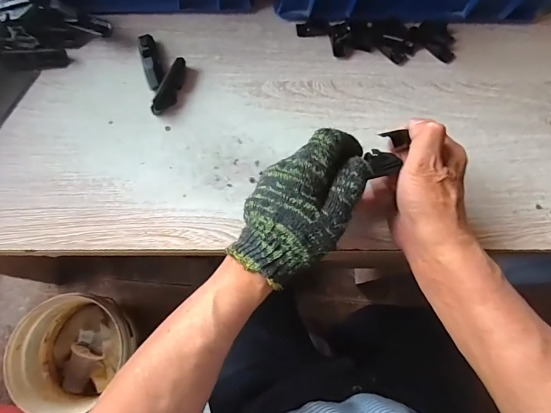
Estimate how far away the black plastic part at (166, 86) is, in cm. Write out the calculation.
Opposite edges: (183, 57), (156, 115)
True span ≈ 7.1 cm
Span in the image = √((183 - 156)² + (115 - 57)²) = 64 px
Focal length ≈ 360 px
Distance from the camera = focal length × true span / span in the image = 360 × 7.1 / 64 = 39.9 cm
